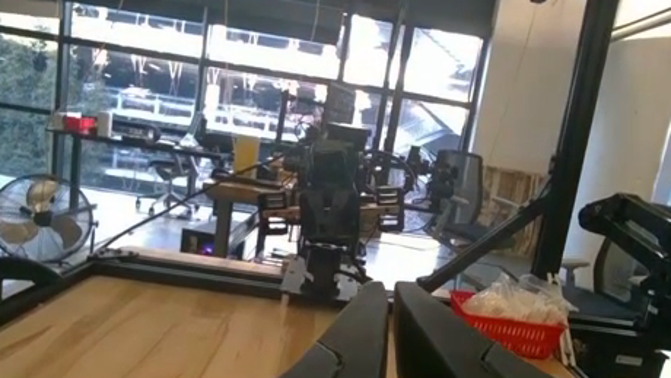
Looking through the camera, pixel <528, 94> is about 426.8 centimetres away.
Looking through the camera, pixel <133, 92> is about 449.7 centimetres away.
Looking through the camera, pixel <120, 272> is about 76.8 centimetres away.
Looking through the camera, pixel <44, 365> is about 47.8 centimetres away.
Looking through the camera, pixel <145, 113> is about 450.0 centimetres away.
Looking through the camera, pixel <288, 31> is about 447.2 centimetres away.
